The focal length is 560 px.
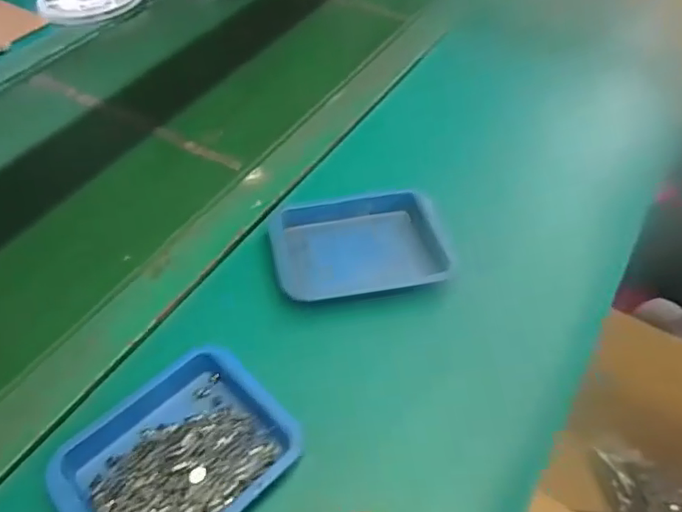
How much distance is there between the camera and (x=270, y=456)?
1.312 ft

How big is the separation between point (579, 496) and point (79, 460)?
1.070 metres

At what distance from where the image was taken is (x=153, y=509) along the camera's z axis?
1.200 feet

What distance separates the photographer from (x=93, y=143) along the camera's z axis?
0.686 meters

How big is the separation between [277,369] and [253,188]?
18.9cm

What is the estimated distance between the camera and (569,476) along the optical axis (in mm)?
1193

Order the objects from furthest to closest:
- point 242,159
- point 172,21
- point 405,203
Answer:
point 172,21 > point 242,159 > point 405,203

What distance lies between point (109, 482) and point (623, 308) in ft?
3.397

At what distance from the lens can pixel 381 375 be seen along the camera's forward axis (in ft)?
1.786

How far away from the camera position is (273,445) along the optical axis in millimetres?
405

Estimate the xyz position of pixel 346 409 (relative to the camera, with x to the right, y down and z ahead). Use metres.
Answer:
(0.001, 0.143, 0.534)

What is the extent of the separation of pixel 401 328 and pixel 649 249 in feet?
2.323

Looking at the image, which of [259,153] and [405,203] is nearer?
[405,203]

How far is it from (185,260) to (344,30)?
50.5cm

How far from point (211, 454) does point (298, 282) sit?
0.615 feet

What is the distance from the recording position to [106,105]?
68.6 cm

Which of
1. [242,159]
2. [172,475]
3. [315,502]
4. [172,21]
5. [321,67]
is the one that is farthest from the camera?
[172,21]

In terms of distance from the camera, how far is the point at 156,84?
721mm

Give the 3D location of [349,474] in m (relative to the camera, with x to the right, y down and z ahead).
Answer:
(0.004, 0.197, 0.518)

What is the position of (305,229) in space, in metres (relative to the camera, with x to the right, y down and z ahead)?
(-0.038, -0.025, 0.542)

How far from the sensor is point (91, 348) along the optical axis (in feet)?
1.496

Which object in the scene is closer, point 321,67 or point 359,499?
point 359,499

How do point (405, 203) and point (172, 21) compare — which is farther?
point (172, 21)
